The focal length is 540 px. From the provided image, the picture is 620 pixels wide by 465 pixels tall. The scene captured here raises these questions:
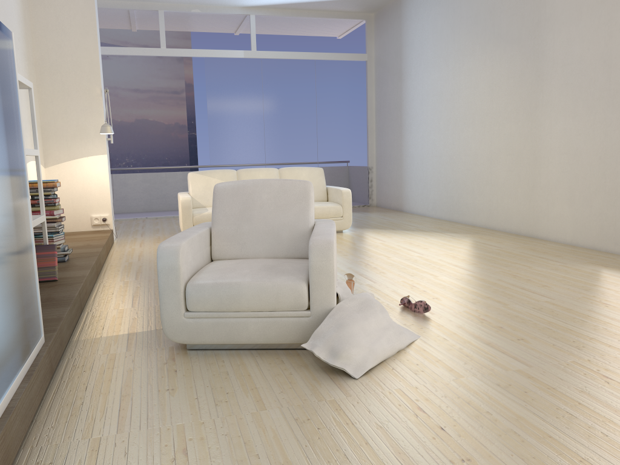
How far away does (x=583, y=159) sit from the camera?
5363mm

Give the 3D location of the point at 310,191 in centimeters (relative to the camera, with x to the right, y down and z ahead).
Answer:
(0, -25, 332)

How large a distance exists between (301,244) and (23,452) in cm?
181

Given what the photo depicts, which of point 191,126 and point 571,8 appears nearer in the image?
point 571,8

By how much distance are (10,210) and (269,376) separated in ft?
4.21

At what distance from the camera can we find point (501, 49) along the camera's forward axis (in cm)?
647

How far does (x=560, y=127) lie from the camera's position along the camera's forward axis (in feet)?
18.5

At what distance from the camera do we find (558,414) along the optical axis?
2.03 m

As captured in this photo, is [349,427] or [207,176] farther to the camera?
[207,176]

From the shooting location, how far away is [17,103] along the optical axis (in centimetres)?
231

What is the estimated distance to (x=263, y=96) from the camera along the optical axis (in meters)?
9.61

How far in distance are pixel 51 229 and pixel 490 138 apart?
202 inches

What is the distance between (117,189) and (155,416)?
8.73 meters

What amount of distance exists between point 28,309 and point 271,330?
1119 mm

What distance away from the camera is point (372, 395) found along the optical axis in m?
2.23

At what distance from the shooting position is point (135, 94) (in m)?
14.5

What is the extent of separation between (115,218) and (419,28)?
5925mm

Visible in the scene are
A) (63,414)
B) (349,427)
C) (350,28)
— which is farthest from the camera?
(350,28)

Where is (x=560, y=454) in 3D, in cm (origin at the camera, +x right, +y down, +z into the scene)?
(82, 73, 176)

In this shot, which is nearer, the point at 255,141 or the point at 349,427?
the point at 349,427

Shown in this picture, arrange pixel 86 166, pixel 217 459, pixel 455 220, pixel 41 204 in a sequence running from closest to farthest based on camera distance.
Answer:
pixel 217 459 < pixel 41 204 < pixel 86 166 < pixel 455 220

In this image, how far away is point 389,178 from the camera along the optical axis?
32.1 feet

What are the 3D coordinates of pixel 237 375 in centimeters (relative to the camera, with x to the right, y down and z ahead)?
(-34, 66, 248)
